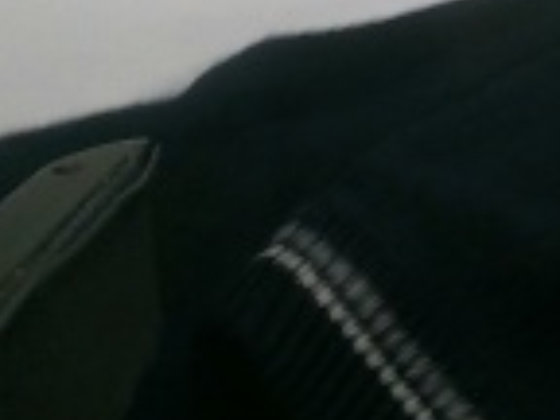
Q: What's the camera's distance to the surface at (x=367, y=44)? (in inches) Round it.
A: It's 7 in away.
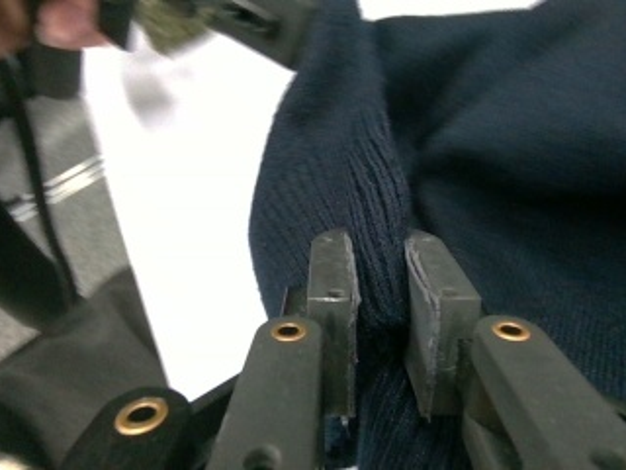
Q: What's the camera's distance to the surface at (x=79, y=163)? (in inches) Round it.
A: It's 51 in away.
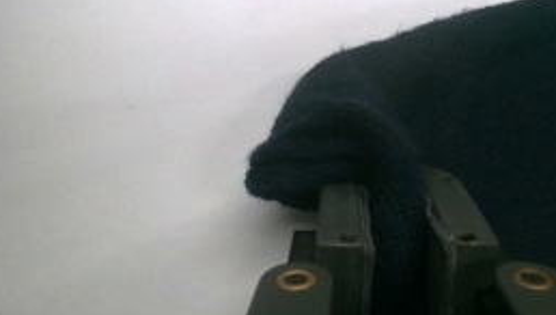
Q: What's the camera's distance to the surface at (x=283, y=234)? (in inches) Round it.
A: It's 4 in away.
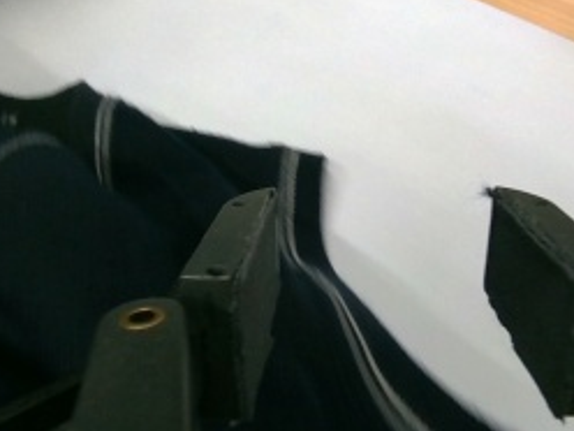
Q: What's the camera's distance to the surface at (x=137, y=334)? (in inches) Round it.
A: It's 3 in away.
